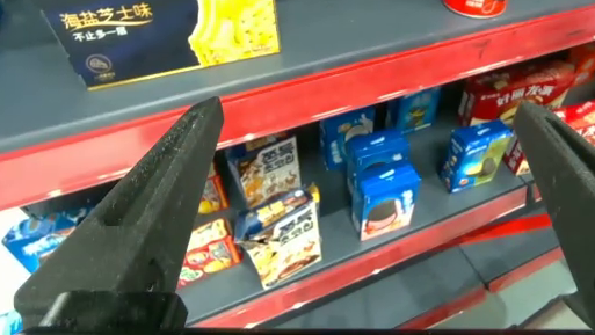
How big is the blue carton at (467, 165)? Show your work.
Physical size ≈ 14.3 cm
Edge pixels: (457, 191), (487, 121)
Apparent size = √((487 - 457)² + (191 - 121)²) = 76 px
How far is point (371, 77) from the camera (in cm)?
33.5
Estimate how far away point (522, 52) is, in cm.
39.4
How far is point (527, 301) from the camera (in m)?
1.065
